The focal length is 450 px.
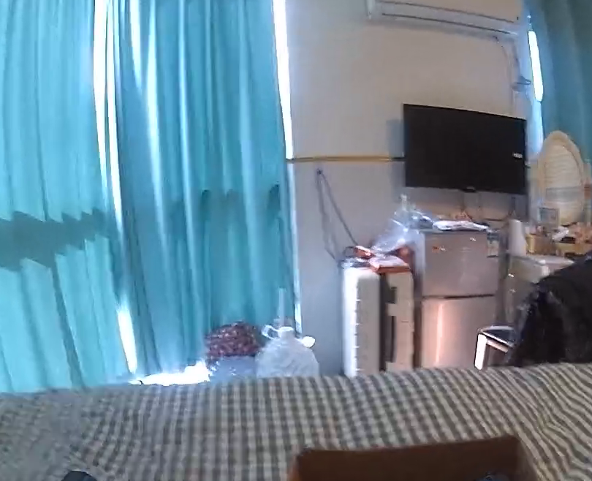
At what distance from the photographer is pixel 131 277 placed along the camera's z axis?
2255 mm

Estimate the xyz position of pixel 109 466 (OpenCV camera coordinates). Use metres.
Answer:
(-0.242, 0.278, 0.485)

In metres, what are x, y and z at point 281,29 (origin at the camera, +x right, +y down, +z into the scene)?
(-0.068, -1.149, 2.238)

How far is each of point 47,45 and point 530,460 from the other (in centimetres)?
189.7

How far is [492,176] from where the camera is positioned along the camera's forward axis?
88.45 inches

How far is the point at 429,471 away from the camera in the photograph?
1.197ft

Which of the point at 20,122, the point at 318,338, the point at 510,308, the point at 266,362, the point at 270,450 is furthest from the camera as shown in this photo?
the point at 318,338

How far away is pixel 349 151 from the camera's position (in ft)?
7.436

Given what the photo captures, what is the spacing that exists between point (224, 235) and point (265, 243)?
0.225 metres

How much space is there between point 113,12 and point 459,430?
2.527m

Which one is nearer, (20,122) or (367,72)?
(20,122)

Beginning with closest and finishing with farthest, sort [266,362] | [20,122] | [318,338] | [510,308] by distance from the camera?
[20,122]
[266,362]
[510,308]
[318,338]

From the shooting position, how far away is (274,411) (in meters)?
0.602

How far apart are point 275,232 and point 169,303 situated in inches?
26.74

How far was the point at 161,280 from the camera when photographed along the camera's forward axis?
2.307 metres

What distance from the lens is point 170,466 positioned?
0.495m

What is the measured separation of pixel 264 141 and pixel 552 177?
5.213 ft

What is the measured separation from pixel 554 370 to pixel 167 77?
2219mm

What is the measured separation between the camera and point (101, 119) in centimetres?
211.1

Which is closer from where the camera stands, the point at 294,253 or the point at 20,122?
the point at 20,122

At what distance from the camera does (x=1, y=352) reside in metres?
1.068

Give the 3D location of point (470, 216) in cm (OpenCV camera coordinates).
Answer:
(92.3, -16.4, 229.1)

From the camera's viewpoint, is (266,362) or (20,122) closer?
(20,122)
